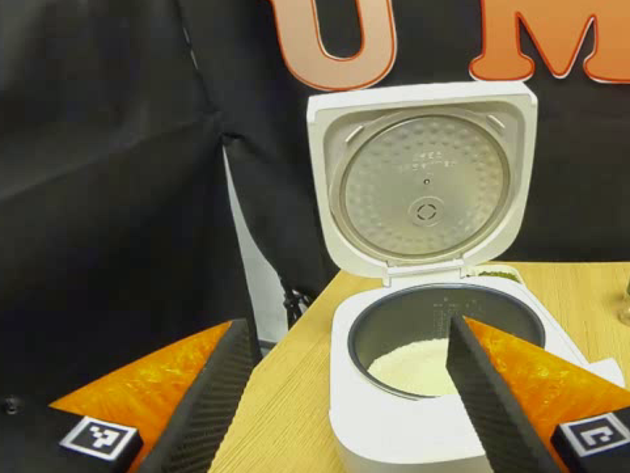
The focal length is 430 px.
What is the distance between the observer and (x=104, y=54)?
71.6 centimetres

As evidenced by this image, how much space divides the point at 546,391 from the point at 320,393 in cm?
47.6

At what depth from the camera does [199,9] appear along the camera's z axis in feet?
2.969

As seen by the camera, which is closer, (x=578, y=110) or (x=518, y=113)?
(x=518, y=113)

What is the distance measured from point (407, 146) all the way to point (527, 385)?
0.341 metres

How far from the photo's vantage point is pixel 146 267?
880 millimetres

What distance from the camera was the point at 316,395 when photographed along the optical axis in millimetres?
527

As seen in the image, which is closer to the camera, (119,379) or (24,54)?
(119,379)

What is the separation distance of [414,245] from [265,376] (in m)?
0.302

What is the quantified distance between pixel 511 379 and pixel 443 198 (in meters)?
0.362

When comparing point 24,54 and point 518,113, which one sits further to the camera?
point 24,54

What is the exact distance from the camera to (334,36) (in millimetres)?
774

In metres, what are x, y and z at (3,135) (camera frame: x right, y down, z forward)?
(-0.513, -0.153, 0.527)

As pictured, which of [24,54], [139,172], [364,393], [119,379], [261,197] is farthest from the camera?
[261,197]

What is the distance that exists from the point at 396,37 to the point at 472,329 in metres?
0.742

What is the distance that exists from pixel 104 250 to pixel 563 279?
86.7 cm

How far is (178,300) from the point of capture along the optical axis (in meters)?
1.003

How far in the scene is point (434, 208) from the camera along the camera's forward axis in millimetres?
454

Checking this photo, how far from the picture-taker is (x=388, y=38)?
0.716m

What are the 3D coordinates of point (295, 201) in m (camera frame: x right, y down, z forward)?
(-0.055, -0.111, 1.170)

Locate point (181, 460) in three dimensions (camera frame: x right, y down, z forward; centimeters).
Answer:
(-3.2, 6.2, 8.4)

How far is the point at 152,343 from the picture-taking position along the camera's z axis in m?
0.920

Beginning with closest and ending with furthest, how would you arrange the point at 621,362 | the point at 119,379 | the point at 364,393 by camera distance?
the point at 119,379 < the point at 364,393 < the point at 621,362
